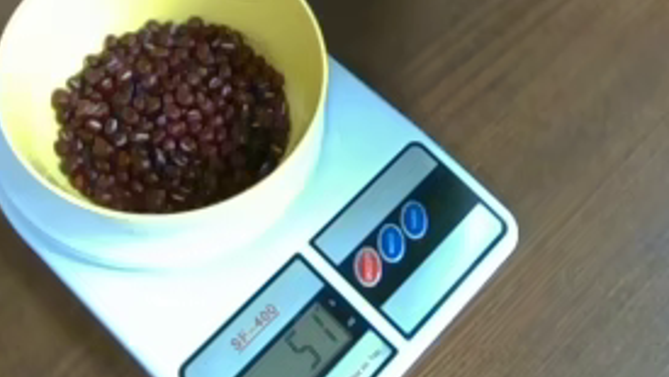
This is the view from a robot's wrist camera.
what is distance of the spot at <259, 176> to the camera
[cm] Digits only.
31.4

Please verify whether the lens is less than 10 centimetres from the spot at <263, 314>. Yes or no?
no

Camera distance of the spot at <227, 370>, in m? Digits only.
0.302

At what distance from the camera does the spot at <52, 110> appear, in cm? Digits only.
30.9

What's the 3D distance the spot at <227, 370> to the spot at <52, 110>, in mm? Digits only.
124

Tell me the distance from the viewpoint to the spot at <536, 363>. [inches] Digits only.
13.2

